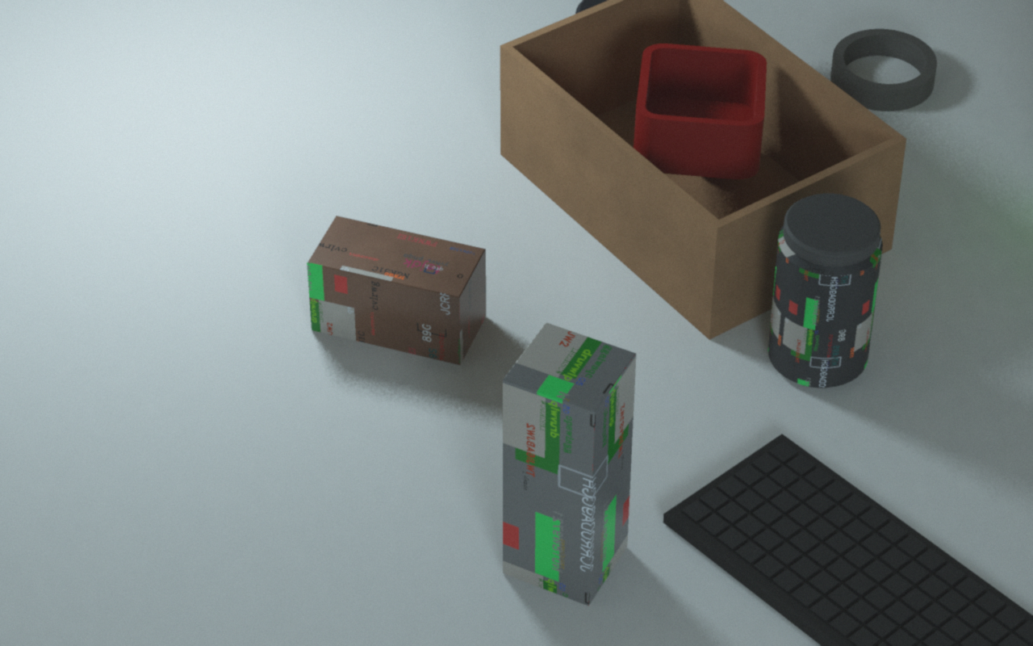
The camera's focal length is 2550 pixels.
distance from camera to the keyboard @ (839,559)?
~190cm
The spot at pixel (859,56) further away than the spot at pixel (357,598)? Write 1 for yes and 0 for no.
1
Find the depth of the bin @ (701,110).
~222cm
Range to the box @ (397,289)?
~204cm
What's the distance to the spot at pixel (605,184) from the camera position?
~214cm
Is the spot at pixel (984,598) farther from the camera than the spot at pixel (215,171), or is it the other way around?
The spot at pixel (215,171)
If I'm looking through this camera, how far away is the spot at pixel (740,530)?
~192cm
